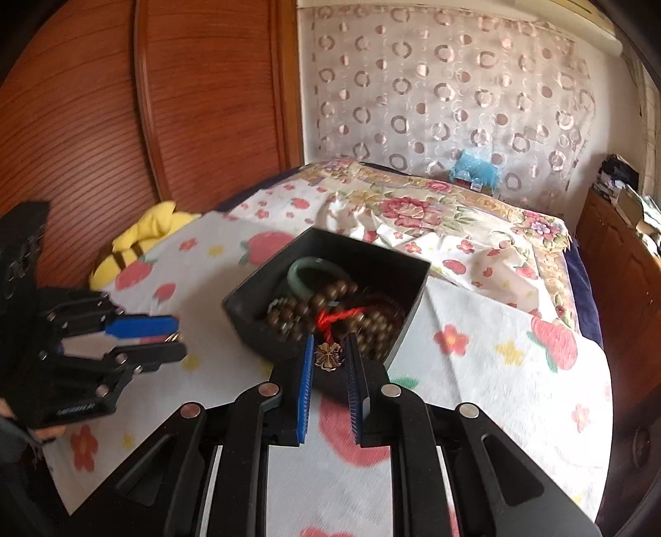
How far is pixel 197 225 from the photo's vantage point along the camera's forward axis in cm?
40.3

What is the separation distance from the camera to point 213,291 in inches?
10.93

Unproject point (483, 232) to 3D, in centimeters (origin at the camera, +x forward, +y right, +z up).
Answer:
(86.8, 61.4, 18.2)

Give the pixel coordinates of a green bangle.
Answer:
[308, 273]

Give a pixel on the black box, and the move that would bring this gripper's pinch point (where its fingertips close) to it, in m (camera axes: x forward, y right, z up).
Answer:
(265, 331), offset (0.035, -0.044, 0.001)

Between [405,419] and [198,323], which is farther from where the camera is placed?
[198,323]

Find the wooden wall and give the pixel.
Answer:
(124,103)

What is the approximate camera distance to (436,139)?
1.593 meters

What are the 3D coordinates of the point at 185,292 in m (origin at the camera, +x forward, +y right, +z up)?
(0.277, -0.176, -0.017)

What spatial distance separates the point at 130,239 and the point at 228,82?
0.768 m

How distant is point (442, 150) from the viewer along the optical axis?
1625mm

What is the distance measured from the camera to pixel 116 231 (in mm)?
646

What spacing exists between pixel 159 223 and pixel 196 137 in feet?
1.569

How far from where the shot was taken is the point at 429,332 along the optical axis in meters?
0.223

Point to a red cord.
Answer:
(339, 316)

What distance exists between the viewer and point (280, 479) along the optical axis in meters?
0.133

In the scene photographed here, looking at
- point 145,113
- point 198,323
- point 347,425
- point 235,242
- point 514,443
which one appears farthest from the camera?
point 145,113

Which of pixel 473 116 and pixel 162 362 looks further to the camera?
pixel 473 116

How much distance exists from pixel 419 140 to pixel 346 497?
2.069 metres

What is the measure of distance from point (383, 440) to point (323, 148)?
2373 mm

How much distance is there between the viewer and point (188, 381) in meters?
0.191
